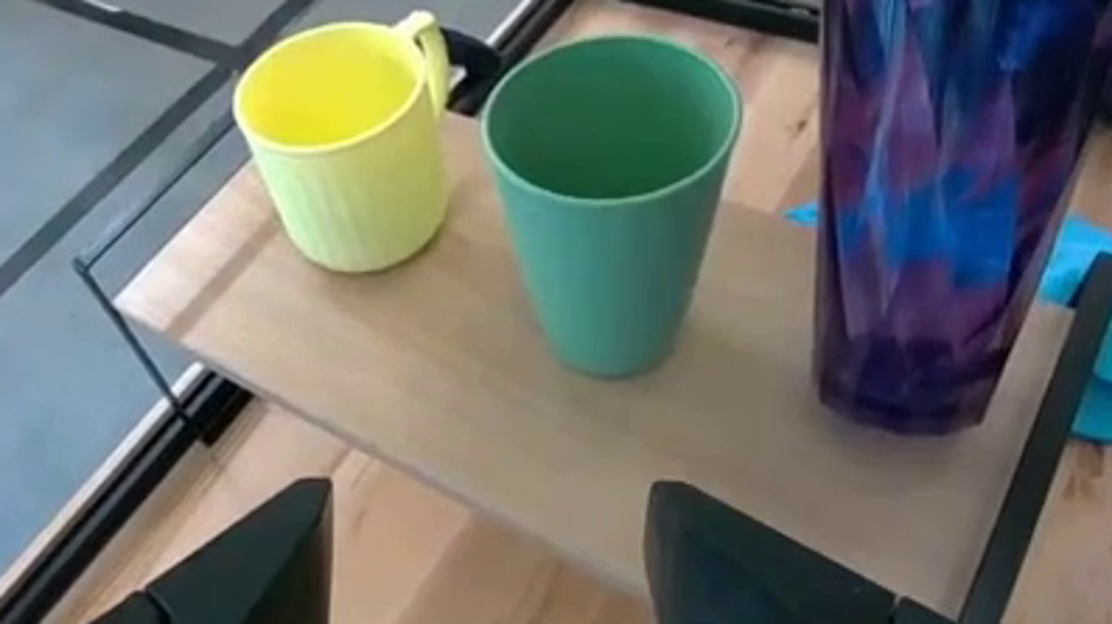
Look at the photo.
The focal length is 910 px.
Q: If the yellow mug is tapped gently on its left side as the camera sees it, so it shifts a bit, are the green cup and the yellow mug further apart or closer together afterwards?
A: closer together
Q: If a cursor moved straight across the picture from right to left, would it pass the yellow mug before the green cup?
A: no
